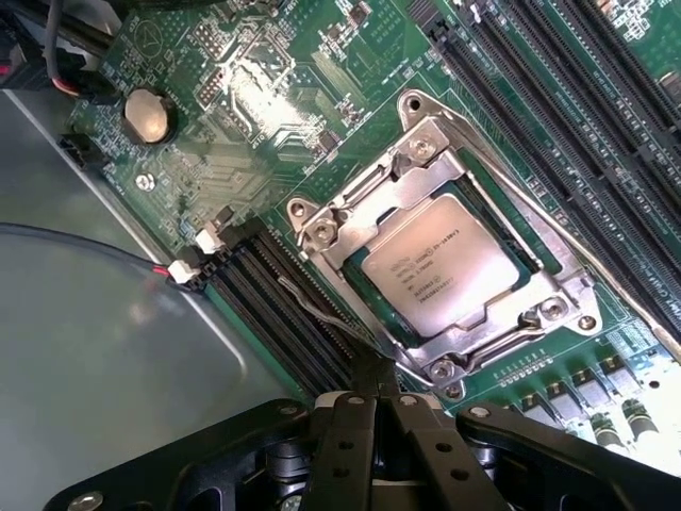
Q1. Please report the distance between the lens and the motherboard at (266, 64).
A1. I'd say 14.8 cm.

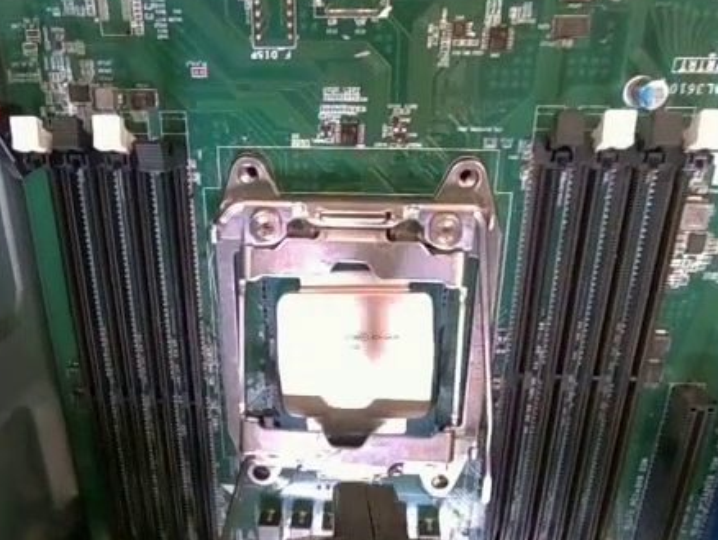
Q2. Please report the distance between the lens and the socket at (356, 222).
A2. I'd say 16.9 cm.

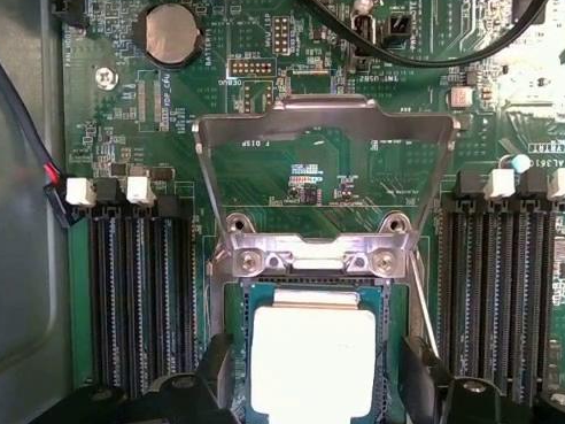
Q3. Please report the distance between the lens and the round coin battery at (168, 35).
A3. I'd say 15.8 cm.

